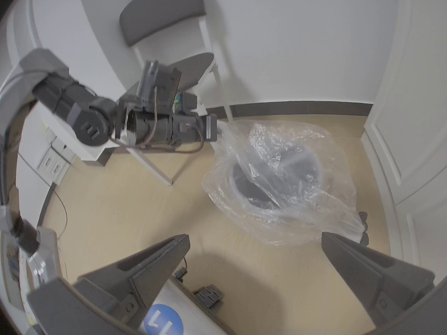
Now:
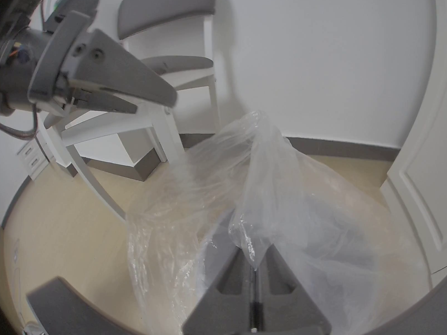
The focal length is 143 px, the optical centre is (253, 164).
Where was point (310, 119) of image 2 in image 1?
[298, 85]
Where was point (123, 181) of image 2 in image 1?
[154, 157]
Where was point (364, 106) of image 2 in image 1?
[343, 70]
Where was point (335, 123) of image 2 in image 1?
[319, 87]
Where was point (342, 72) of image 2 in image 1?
[319, 45]
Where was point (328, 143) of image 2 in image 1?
[316, 103]
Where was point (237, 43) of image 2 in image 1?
[230, 33]
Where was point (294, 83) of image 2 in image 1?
[280, 59]
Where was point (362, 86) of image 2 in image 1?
[339, 54]
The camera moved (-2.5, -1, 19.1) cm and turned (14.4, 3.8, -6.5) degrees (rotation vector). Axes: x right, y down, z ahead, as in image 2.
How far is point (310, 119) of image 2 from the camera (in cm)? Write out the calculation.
Match in image 1: (298, 85)
Lens distortion: too large to triangulate
Depth by eye ≈ 57.2 cm
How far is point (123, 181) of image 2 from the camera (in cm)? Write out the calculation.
Match in image 1: (154, 157)
Lens distortion: too large to triangulate
Depth by eye ≈ 56.7 cm
